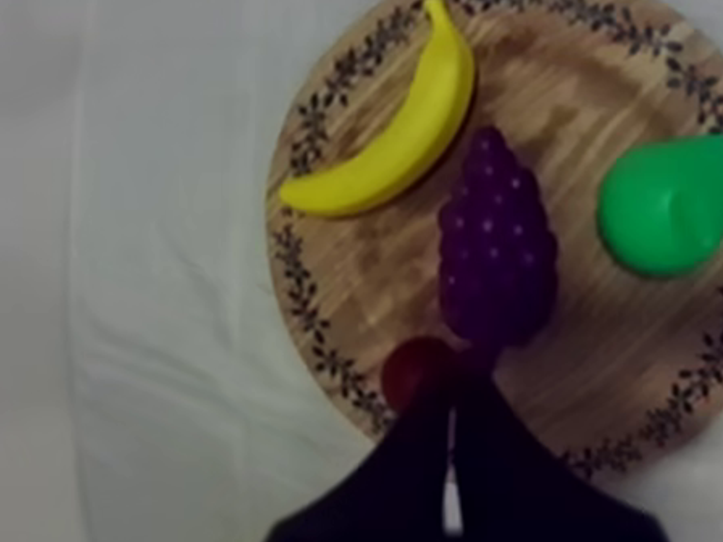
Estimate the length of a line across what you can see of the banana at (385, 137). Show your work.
Actual span ≈ 13.3 cm
Edge pixels: (326, 215), (463, 37)
Span in pixels = √((463 − 326)² + (215 − 37)²) = 225 px
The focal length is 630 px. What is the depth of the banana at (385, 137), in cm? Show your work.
Depth = focal length × actual span / span in pixels = 630 × 13.3 / 225 = 37.2 cm
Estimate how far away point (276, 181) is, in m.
0.411
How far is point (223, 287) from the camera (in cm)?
45.1
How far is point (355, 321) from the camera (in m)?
0.410
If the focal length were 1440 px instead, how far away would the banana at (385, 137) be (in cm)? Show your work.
Depth = focal length × actual span / span in pixels = 1440 × 13.3 / 225 = 85.1 cm
